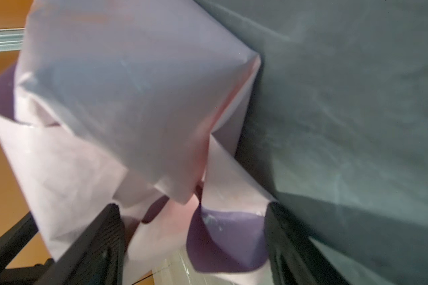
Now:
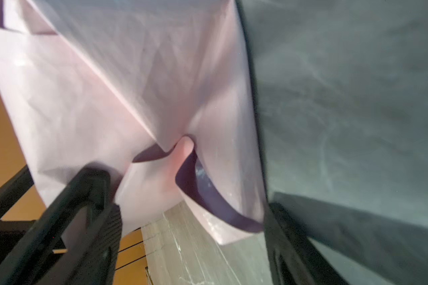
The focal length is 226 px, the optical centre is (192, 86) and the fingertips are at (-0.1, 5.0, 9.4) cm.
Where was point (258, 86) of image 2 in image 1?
[266, 115]
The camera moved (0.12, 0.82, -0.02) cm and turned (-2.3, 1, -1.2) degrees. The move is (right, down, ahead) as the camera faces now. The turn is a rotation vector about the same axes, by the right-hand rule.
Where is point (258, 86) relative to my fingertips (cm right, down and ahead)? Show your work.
Same point in image 1: (266, 115)
Lens distortion: small, but non-square pixels can throw off triangulation
Estimated depth ≈ 9.2 cm
Right of the camera = (x - centre x) · depth / focal length = (258 - 192) · 9.2 / 226 = 2.7 cm
Down from the camera = (y - centre y) · depth / focal length = (86 - 86) · 9.2 / 226 = 0.0 cm
Offset = (right, down, depth) - fingertips = (2.7, 0.0, 9.2) - (-0.1, 5.0, 9.4) = (2.8, -5.0, -0.2) cm
Between the fingers? no
